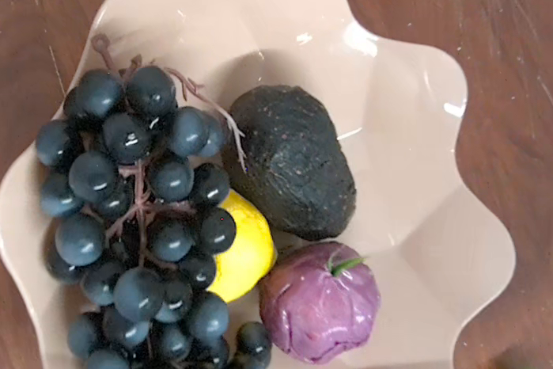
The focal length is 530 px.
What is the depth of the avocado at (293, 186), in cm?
25.7
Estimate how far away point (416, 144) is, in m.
0.31
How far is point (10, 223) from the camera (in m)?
0.21
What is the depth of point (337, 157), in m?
0.27
